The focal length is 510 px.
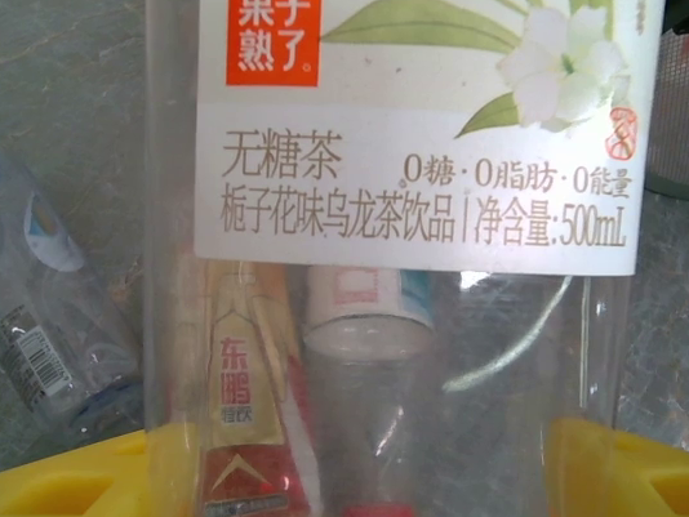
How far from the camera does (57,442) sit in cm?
25.1

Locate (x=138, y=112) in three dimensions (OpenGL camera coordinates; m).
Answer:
(-0.147, 0.105, -0.368)

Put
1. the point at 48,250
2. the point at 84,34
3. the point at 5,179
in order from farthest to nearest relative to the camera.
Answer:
1. the point at 84,34
2. the point at 5,179
3. the point at 48,250

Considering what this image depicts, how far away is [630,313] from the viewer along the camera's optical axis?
1.153ft

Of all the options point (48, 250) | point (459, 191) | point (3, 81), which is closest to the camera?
point (459, 191)

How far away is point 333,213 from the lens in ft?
0.185

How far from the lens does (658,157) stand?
401 mm

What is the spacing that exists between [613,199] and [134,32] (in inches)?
17.28

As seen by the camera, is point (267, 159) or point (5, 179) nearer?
point (267, 159)

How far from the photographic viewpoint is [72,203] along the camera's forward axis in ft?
1.049

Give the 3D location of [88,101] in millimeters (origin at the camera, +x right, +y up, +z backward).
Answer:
(-181, 111, -363)

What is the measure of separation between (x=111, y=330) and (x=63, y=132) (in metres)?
0.182

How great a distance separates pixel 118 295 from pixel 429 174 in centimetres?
27.8

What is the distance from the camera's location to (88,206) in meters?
0.320

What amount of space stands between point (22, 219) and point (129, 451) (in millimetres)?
227

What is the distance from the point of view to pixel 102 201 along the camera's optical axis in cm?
32.4

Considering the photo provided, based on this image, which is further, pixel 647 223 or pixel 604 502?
pixel 647 223

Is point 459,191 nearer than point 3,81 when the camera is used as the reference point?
Yes

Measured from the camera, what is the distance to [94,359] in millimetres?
223

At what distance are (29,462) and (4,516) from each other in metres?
0.223

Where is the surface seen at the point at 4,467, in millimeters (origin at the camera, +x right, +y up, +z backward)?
(-159, -98, -242)

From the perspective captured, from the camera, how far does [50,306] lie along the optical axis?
0.757ft

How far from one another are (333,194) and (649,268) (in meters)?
0.401
